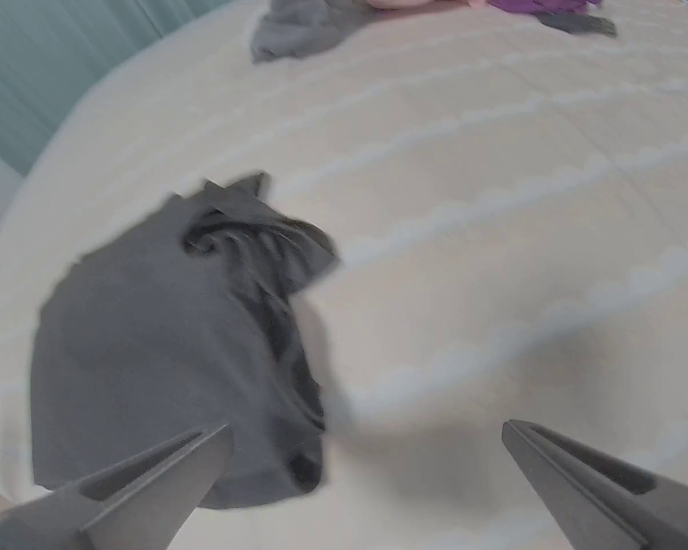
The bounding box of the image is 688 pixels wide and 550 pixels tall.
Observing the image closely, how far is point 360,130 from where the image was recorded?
21.9 cm

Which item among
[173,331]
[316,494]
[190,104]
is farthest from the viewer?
[190,104]

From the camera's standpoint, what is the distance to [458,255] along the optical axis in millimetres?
151

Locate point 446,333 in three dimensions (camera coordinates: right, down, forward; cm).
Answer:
(4.9, 2.8, 13.5)

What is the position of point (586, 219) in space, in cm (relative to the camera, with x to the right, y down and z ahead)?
(13.9, -3.3, 13.7)

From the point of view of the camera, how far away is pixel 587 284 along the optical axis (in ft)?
0.404

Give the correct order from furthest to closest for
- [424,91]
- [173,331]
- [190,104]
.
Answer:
[190,104] > [424,91] > [173,331]

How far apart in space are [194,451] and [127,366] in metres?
0.135

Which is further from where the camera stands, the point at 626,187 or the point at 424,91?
the point at 424,91

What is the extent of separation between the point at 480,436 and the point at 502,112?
21.9 cm

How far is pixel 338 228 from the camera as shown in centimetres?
18.2

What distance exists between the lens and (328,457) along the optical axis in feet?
0.408

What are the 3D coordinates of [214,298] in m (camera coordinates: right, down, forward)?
(-0.075, 0.013, 0.165)

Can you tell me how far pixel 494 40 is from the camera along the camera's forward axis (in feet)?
0.799

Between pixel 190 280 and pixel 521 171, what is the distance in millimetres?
221

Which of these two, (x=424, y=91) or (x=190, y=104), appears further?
(x=190, y=104)

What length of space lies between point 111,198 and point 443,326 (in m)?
0.397

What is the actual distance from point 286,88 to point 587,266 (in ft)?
1.045

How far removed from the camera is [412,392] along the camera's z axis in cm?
12.8

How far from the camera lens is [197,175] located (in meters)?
0.259

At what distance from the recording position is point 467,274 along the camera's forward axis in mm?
145

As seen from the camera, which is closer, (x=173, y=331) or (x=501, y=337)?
(x=501, y=337)

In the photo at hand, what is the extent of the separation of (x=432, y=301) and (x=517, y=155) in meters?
0.119
